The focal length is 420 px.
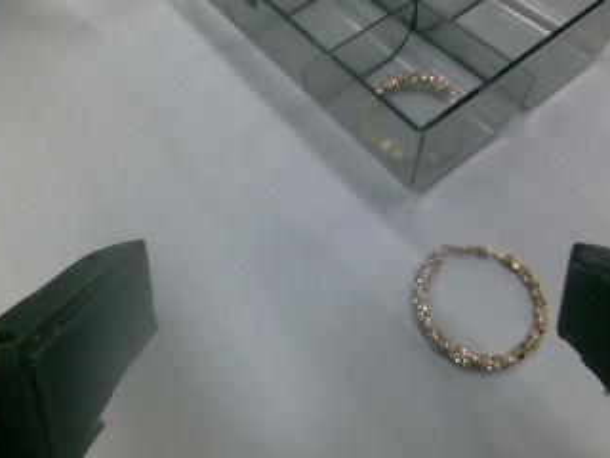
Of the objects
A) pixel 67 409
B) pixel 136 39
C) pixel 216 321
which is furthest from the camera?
pixel 136 39

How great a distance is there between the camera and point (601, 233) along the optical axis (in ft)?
0.473

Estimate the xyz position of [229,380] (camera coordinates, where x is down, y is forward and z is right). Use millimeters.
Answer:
(50, 138, -25)

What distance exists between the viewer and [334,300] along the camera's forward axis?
0.145m

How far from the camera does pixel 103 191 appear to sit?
0.583 ft

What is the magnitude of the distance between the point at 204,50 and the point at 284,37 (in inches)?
2.73

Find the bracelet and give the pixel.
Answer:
(427,310)

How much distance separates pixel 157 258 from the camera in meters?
0.161

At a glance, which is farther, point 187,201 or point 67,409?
point 187,201

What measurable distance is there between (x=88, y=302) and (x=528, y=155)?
0.526ft

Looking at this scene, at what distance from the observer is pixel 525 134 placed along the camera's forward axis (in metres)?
0.165

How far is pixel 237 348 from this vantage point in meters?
0.142

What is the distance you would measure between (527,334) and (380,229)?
0.197 feet

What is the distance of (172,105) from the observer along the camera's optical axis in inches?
7.66

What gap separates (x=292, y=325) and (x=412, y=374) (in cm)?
4.3

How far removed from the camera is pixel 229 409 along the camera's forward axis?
0.440 feet

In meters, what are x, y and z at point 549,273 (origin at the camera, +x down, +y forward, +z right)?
(0.015, 0.140, 0.085)

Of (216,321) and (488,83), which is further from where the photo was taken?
(216,321)
